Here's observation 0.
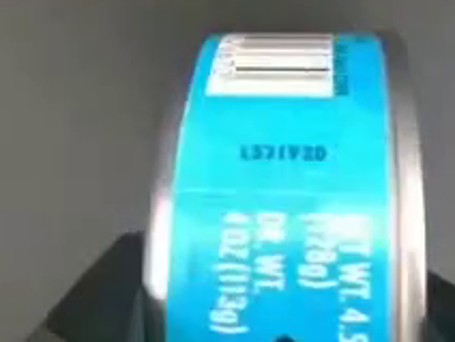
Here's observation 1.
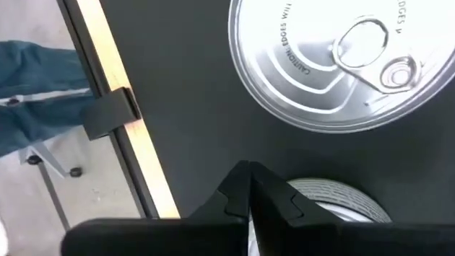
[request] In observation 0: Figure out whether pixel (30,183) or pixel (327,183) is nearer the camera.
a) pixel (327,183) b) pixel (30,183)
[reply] a
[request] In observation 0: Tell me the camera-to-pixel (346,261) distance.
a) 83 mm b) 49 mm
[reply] a
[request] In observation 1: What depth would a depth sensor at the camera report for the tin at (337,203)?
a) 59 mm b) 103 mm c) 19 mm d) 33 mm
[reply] b
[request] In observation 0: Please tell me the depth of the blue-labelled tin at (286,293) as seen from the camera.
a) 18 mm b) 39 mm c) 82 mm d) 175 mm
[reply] c
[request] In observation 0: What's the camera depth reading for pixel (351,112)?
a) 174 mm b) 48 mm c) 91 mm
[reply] c
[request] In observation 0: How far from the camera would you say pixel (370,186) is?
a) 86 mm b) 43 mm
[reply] a
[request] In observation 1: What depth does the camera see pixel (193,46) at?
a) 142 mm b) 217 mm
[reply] a
